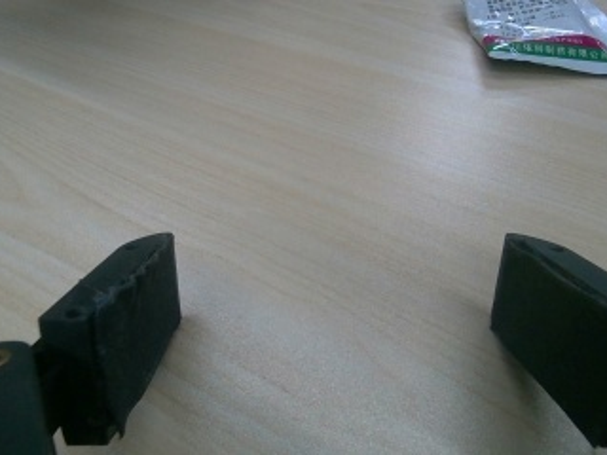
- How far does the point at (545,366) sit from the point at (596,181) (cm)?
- 9.3 cm or so.
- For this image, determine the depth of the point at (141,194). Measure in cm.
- 13.1 cm, roughly.
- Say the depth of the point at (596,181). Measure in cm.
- I'd say 13.9 cm.
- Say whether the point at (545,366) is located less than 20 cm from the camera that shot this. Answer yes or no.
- yes
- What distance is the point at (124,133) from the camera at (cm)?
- 15.1 cm.
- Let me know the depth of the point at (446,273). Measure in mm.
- 113 mm from the camera.
